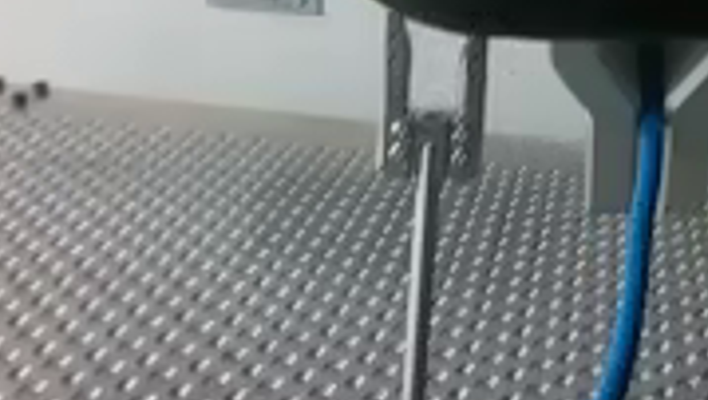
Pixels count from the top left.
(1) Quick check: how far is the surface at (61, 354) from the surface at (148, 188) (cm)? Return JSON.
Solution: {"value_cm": 18.6}
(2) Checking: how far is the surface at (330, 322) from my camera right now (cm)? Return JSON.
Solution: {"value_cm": 52.0}
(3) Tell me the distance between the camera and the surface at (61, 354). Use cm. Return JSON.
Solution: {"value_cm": 48.9}
